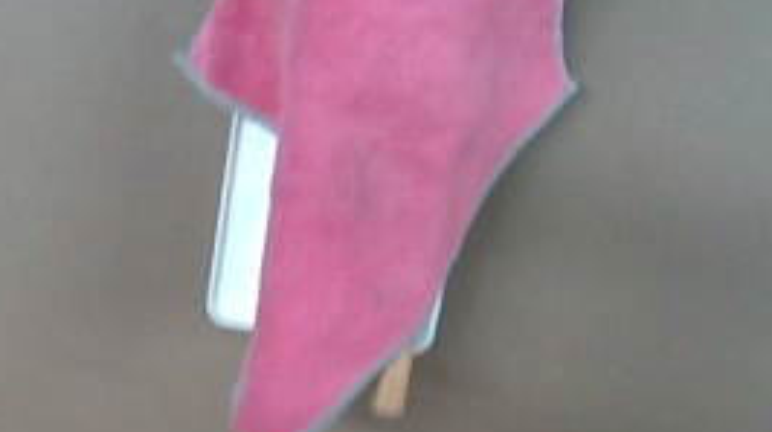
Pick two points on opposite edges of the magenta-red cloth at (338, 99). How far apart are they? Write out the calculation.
True size ≈ 14.1 cm
Endpoints: (209, 18), (487, 192)
Apparent size = √((487 - 209)² + (192 - 18)²) = 328 px
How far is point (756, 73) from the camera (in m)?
0.491
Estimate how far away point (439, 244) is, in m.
0.422
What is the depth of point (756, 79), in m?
0.491
